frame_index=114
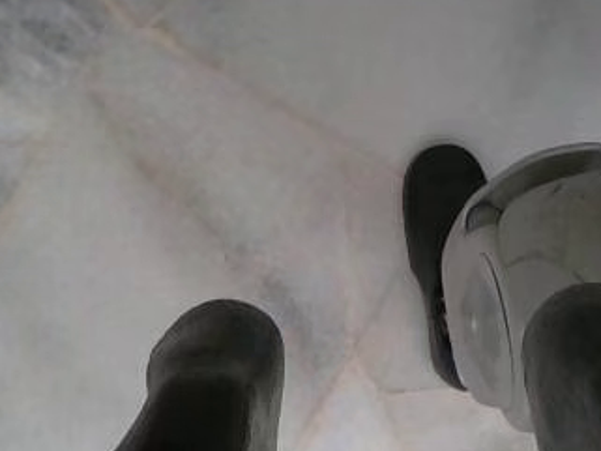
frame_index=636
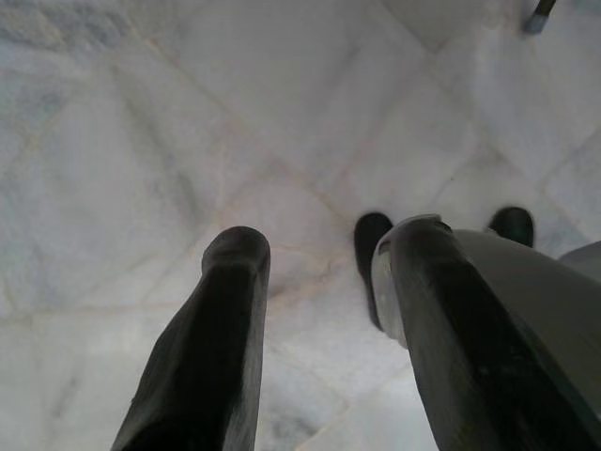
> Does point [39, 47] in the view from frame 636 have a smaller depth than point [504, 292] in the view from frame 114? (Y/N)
N
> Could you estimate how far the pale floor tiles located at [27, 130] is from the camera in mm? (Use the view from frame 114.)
~611 mm
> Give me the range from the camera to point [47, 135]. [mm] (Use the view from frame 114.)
~610 mm
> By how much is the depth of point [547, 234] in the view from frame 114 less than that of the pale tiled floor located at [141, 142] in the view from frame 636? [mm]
389 mm
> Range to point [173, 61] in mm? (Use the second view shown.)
~588 mm
